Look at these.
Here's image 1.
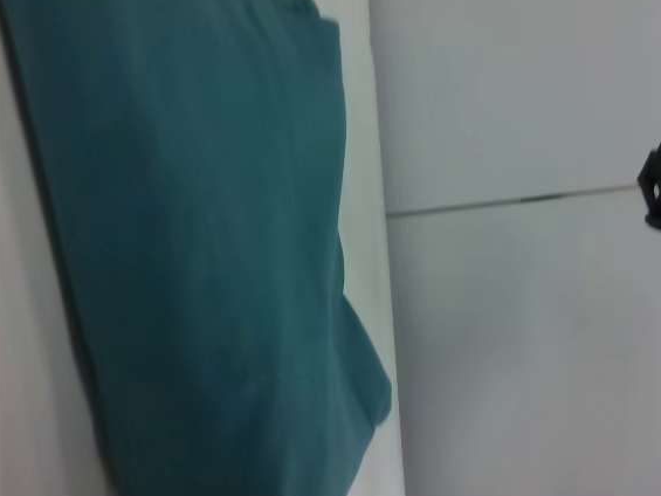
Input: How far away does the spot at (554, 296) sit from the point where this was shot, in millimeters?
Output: 808
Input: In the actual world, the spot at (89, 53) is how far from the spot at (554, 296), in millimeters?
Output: 712
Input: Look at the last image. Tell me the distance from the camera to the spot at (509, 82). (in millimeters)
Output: 849
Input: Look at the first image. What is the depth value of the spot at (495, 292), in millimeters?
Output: 824
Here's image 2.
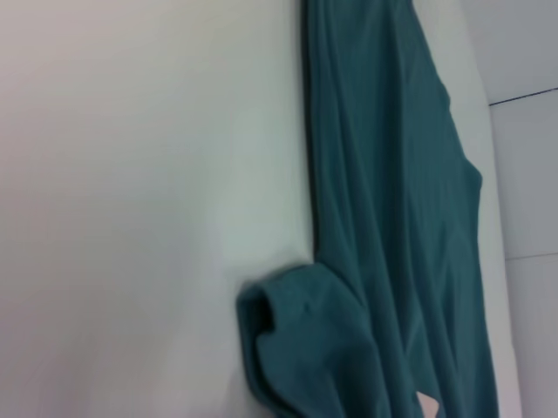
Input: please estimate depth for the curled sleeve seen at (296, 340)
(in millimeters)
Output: 219
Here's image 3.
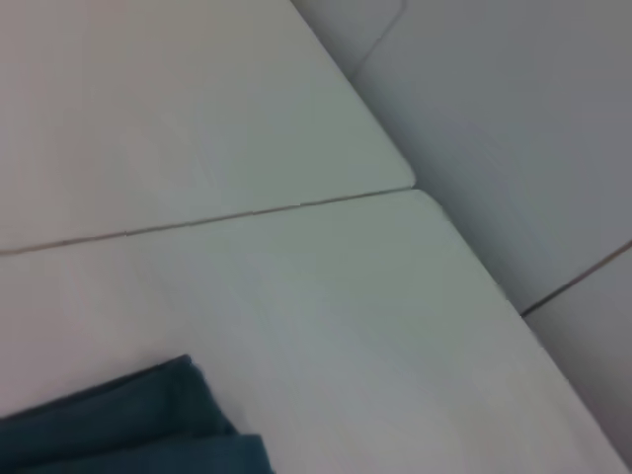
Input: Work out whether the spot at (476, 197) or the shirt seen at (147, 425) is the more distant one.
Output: spot at (476, 197)
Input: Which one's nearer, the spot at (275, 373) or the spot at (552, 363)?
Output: spot at (275, 373)
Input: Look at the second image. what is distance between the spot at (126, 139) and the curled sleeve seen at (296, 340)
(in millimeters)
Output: 109
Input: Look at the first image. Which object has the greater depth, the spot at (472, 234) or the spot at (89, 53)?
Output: spot at (472, 234)
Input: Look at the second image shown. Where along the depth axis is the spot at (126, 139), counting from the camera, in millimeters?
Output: 160
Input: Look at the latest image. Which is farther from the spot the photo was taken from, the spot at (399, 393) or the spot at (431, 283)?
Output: spot at (431, 283)
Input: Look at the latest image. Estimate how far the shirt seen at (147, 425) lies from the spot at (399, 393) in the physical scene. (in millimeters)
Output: 233
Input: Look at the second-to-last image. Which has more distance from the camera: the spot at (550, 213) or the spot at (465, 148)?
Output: spot at (550, 213)
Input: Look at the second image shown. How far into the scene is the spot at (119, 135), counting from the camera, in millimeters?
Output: 157
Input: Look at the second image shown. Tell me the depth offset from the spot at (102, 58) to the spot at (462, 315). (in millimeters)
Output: 392
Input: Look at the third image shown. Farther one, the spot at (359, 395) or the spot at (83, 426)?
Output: spot at (359, 395)
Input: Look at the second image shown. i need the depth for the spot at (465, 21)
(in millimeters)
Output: 1021
